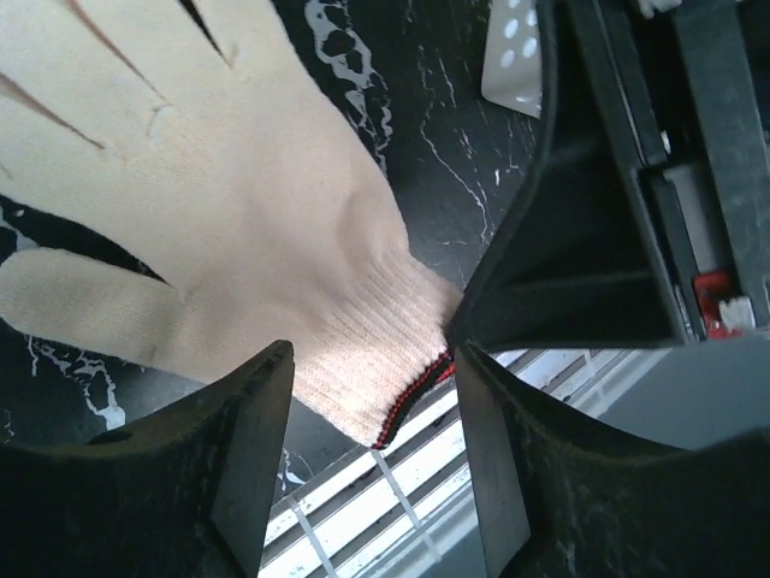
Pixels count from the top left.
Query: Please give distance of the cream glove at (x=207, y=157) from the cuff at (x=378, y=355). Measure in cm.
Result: about 10.3 cm
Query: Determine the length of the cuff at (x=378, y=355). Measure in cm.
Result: about 7.3 cm
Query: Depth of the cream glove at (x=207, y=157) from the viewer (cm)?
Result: about 18.5 cm
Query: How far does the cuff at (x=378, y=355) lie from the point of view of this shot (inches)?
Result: about 7.4 in
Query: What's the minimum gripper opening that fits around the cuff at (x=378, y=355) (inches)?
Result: about 1.9 in
